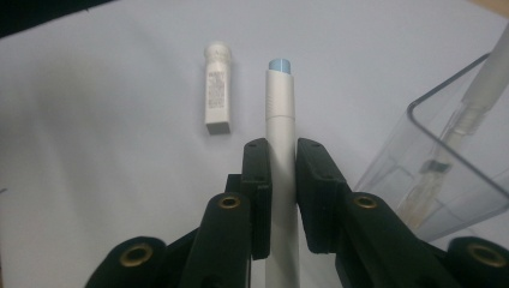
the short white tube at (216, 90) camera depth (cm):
21.6
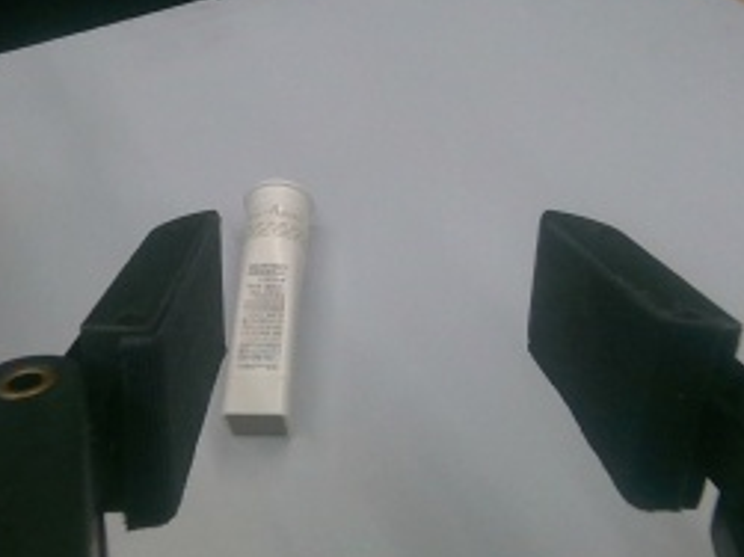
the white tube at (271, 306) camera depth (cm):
20.8
